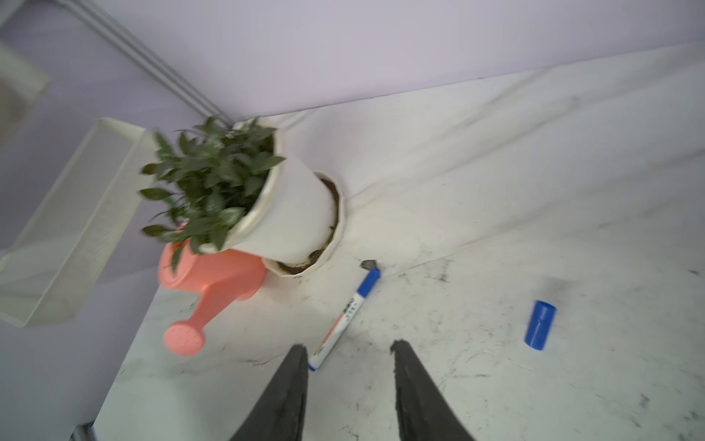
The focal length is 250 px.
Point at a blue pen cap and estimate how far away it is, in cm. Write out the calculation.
Position in the image: (544, 311)
Opposite edges: (532, 347), (546, 303)
Size in pixels = √((546 - 532)² + (347 - 303)²) = 46 px
Real size ≈ 3.7 cm
Depth = focal length × real size / size in pixels = 250 × 3.7 / 46 = 20.1 cm
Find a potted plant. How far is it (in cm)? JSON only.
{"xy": [248, 203], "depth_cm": 25.3}
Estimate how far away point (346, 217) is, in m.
0.369
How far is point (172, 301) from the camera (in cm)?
52.3
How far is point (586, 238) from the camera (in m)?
0.223
